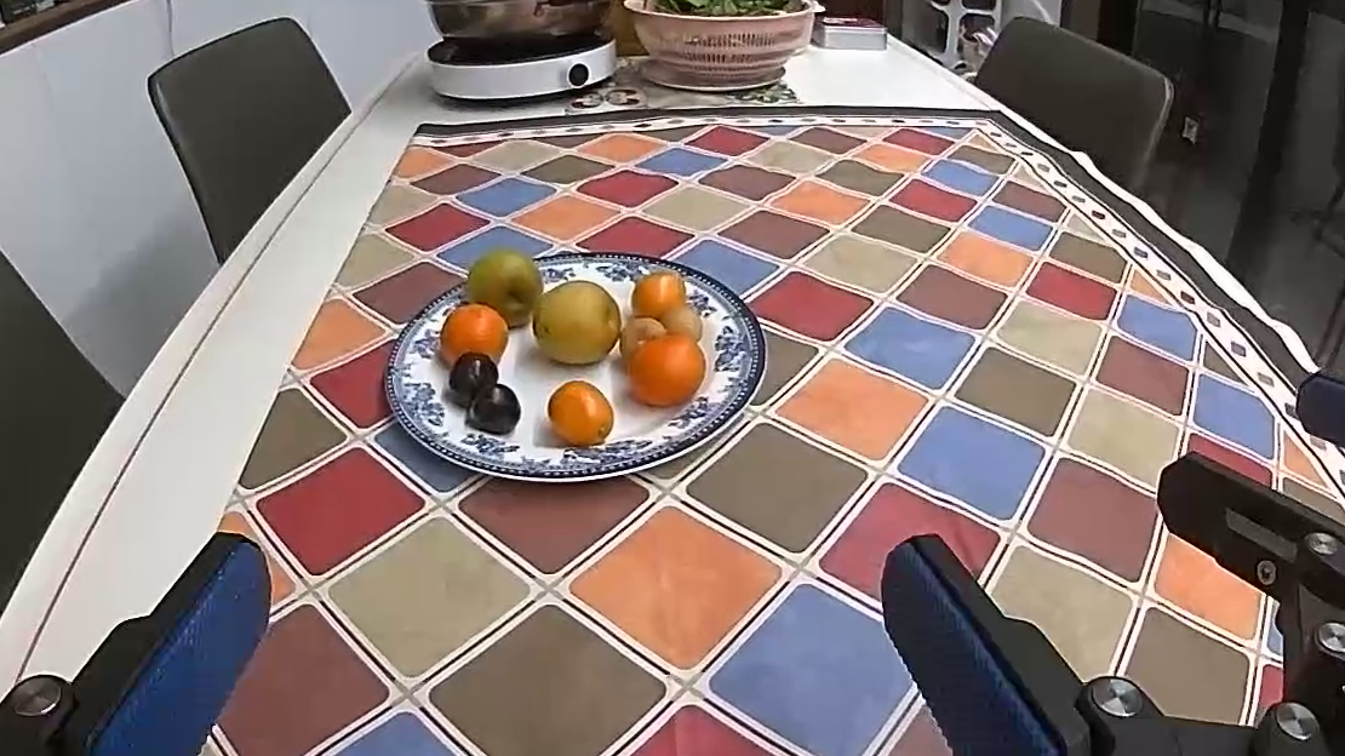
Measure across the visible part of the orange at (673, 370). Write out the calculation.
Physical size ≈ 4.0 cm
Endpoints: (630, 381), (706, 362)
Size in the image = √((706 − 630)² + (381 − 362)²) = 78 px
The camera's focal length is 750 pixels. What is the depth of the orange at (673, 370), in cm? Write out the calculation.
Distance from the camera = focal length × physical size / size in the image = 750 × 4.0 / 78 = 38.5 cm
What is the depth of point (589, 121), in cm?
81.1
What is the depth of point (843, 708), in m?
0.240
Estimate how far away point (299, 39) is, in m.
1.035
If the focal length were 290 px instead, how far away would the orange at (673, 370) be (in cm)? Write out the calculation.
Distance from the camera = focal length × physical size / size in the image = 290 × 4.0 / 78 = 14.9 cm
